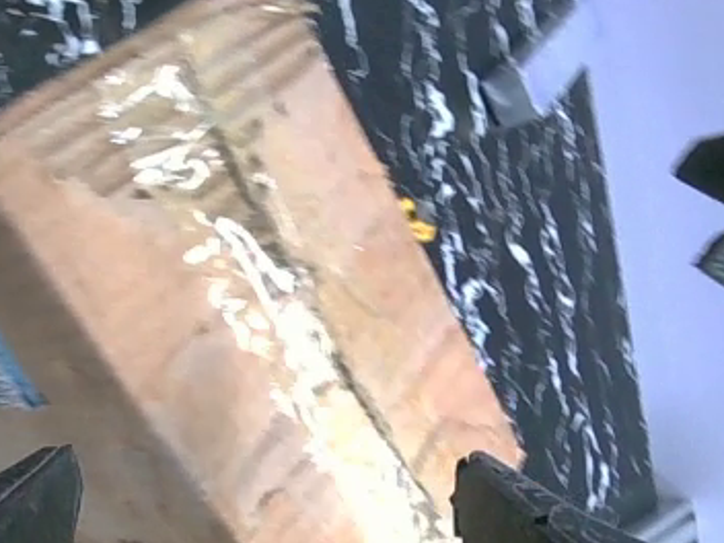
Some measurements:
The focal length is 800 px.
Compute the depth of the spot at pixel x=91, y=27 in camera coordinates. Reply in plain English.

The image puts the spot at pixel x=91, y=27 at a depth of 42.2 cm.

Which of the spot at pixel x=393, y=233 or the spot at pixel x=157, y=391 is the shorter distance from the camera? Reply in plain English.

Between the spot at pixel x=157, y=391 and the spot at pixel x=393, y=233, the nearer to the camera turns out to be the spot at pixel x=157, y=391.

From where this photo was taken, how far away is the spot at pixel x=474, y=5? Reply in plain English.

From the lens, the spot at pixel x=474, y=5 is about 70.8 cm away.

